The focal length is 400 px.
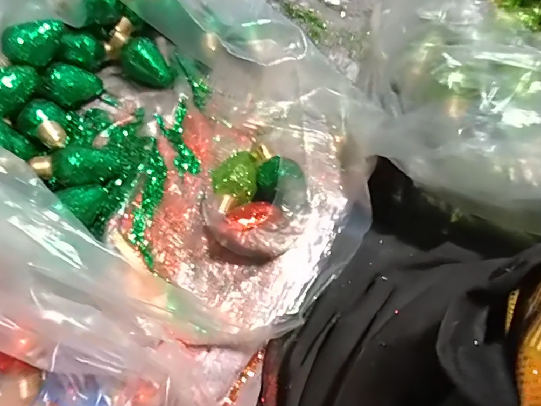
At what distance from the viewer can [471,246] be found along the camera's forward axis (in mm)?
461

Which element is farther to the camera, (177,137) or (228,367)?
(177,137)

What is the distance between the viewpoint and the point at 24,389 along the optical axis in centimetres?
36.2

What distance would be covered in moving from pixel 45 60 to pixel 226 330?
385mm

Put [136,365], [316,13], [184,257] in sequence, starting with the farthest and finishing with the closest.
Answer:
[316,13] → [184,257] → [136,365]

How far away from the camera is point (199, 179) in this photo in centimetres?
48.3

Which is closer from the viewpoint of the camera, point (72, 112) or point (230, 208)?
point (230, 208)

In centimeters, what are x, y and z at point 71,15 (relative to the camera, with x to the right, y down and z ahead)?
(-24.6, -23.1, 48.8)

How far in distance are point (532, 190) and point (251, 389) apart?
318mm

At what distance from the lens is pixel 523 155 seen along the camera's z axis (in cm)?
34.2

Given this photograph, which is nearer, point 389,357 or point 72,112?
point 389,357

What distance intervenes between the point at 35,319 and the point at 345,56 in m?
0.49

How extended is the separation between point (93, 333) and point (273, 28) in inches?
13.68

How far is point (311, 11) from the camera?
1.994 ft

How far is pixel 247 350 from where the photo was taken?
0.41m

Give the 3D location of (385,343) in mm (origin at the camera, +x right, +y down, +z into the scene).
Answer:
(79, 96, 278)

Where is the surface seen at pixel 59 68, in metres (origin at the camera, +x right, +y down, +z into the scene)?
(-0.263, -0.168, 0.491)

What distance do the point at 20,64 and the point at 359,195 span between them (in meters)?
0.43

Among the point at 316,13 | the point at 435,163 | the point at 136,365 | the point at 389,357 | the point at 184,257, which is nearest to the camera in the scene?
the point at 389,357

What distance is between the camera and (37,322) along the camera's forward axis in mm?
322

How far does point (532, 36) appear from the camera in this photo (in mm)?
421

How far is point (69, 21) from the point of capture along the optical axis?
19.27 inches

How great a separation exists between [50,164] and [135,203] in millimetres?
100
